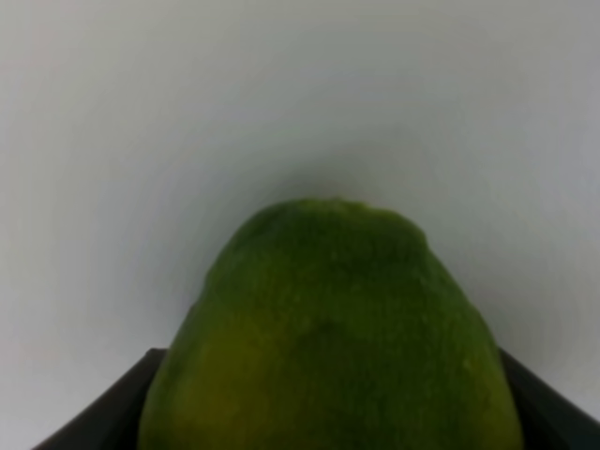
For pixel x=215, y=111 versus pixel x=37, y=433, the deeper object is pixel x=37, y=433.
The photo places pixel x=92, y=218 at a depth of 12.2 cm.
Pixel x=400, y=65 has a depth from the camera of 10.8 cm.
